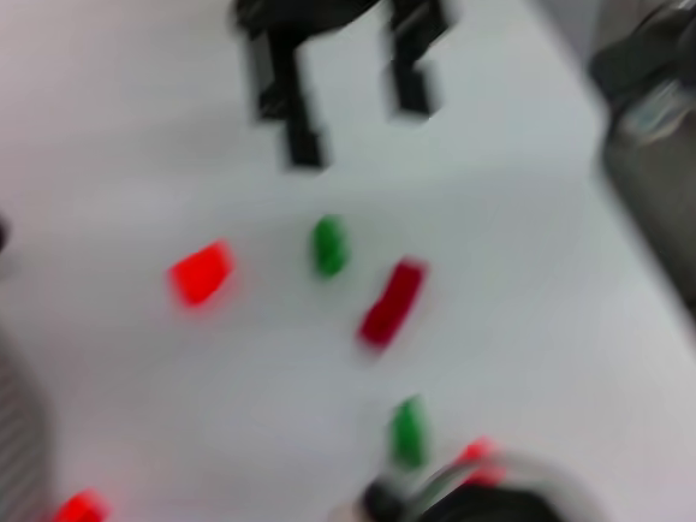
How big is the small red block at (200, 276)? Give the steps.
Real size ≈ 3.5 cm
Edges: (177, 290), (231, 258)
Size in pixels = √((231 − 177)² + (290 − 258)²) = 63 px
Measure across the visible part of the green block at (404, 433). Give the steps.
Real size ≈ 1.5 cm
Edges: (391, 434), (426, 432)
Size in pixels = √((426 − 391)² + (434 − 432)²) = 35 px
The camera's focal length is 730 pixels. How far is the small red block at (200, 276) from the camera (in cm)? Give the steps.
Depth = focal length × real size / size in pixels = 730 × 3.5 / 63 = 40.6 cm
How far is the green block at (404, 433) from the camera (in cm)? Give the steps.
Depth = focal length × real size / size in pixels = 730 × 1.5 / 35 = 31.3 cm
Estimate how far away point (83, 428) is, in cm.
35.2
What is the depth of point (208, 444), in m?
0.339
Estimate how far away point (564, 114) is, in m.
0.455
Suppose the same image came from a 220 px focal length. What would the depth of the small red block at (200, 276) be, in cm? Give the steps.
Depth = focal length × real size / size in pixels = 220 × 3.5 / 63 = 12.2 cm
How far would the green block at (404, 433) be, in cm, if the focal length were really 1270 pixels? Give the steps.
Depth = focal length × real size / size in pixels = 1270 × 1.5 / 35 = 54.4 cm
